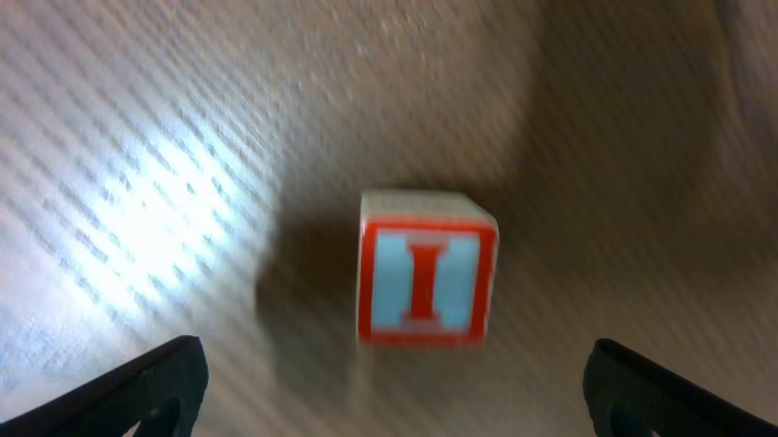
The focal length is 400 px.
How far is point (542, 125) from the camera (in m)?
0.110
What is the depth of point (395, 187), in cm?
11.1
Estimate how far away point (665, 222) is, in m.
0.120
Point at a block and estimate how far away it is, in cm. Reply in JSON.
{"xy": [428, 232], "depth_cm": 8.2}
